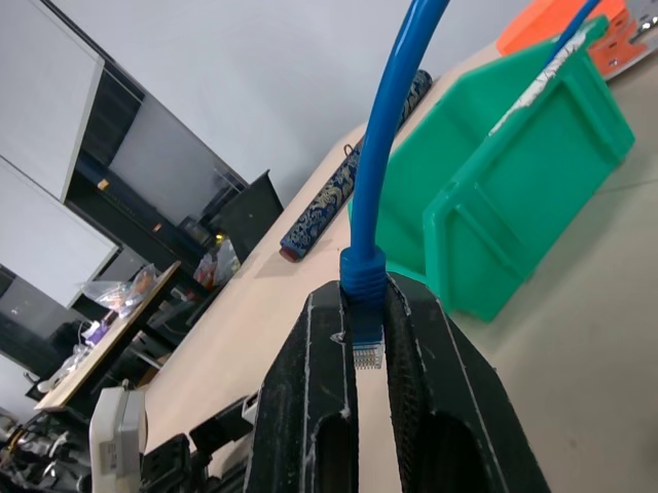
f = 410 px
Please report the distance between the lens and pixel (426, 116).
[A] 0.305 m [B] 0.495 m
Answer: A
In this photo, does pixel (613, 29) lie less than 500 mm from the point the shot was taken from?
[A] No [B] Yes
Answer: B
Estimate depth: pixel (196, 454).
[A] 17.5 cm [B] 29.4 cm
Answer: B
